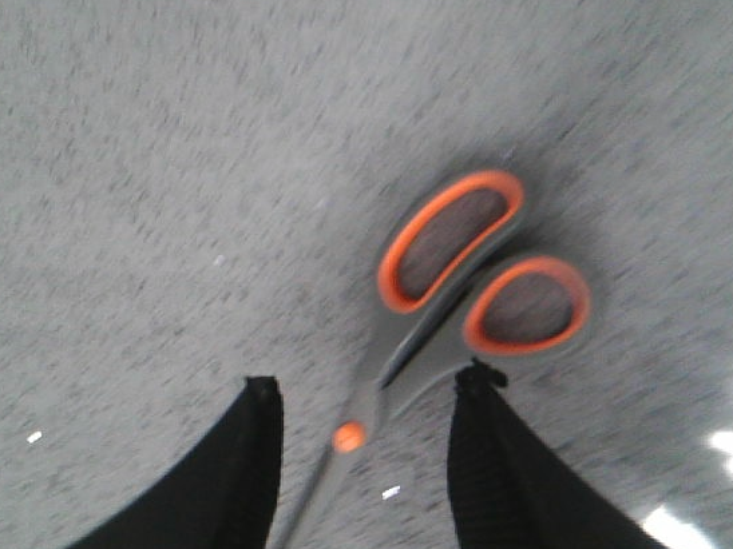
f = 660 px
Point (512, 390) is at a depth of 244 mm.
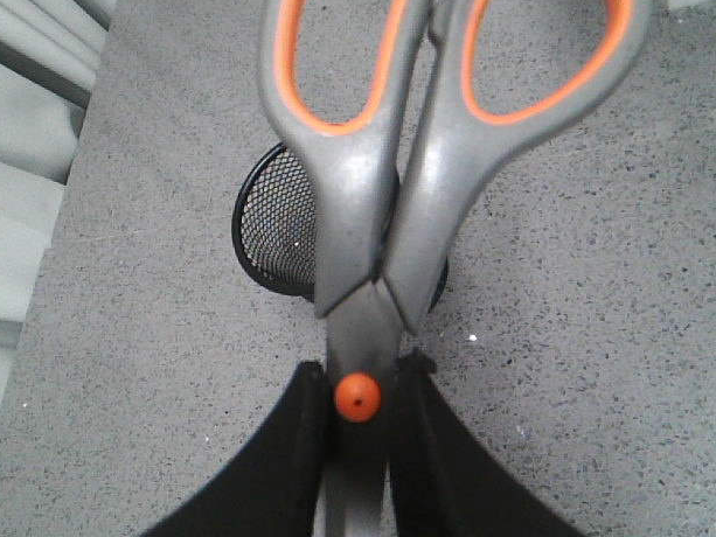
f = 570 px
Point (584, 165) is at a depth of 326 mm.
